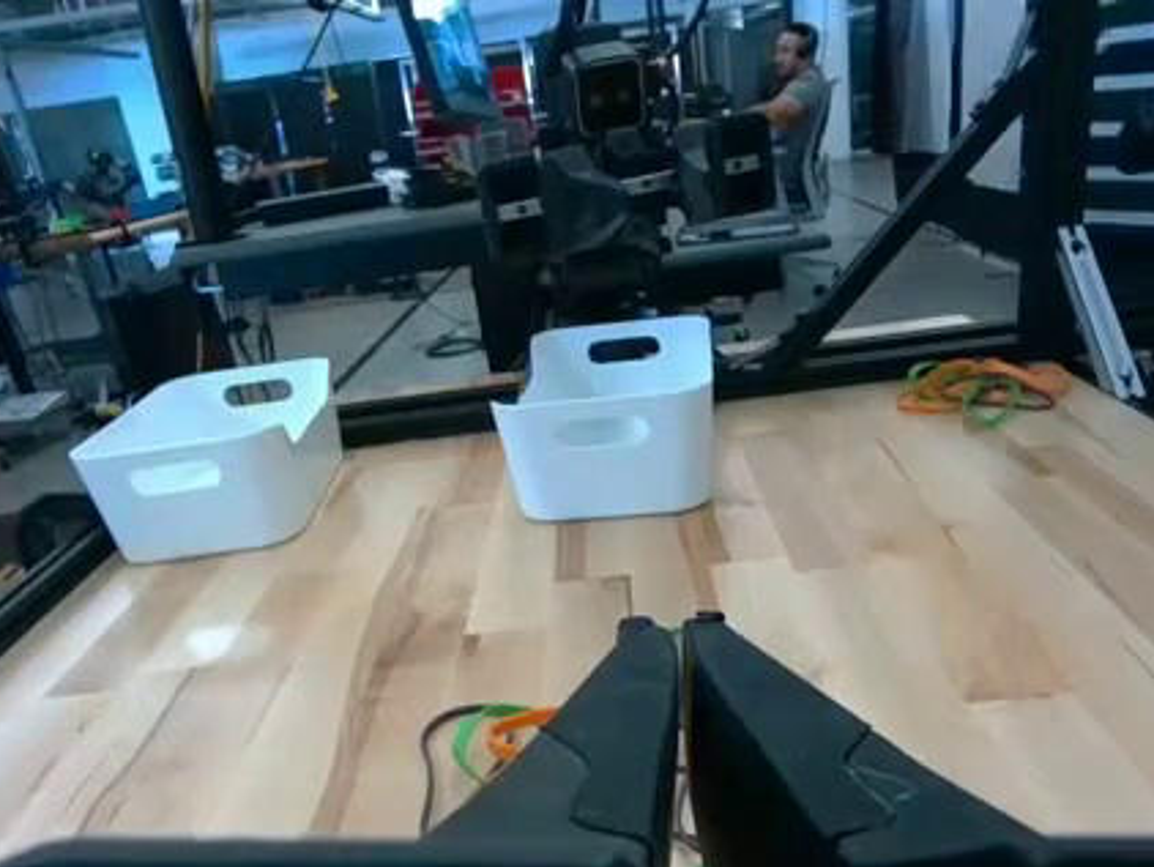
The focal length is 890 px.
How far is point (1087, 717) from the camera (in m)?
0.34
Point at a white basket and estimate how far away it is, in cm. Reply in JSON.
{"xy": [605, 428], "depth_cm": 53.4}
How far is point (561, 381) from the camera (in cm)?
64.0
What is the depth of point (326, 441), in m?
0.68
